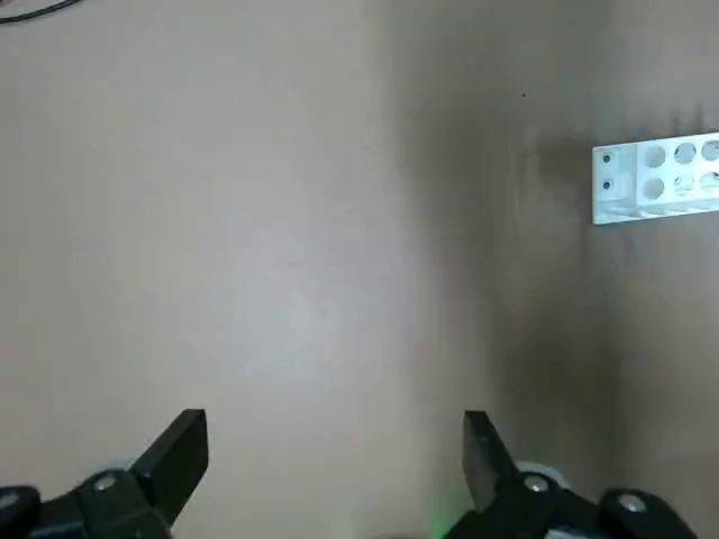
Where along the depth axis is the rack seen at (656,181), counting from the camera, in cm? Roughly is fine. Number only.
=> 47
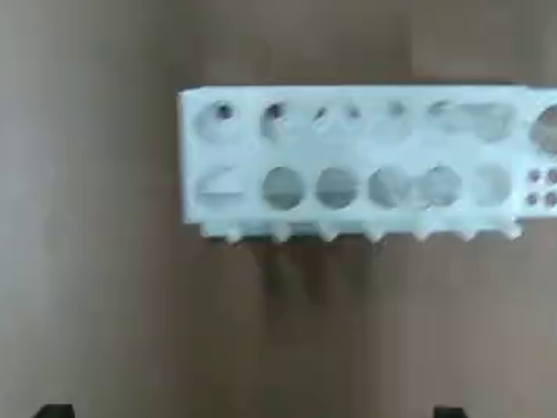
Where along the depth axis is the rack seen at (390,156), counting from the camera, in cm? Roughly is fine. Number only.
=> 31
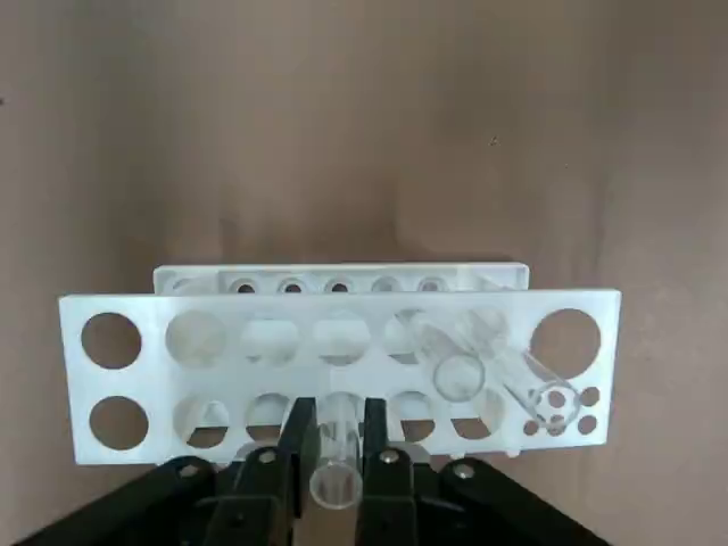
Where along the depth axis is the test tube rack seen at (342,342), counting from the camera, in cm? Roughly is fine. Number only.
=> 18
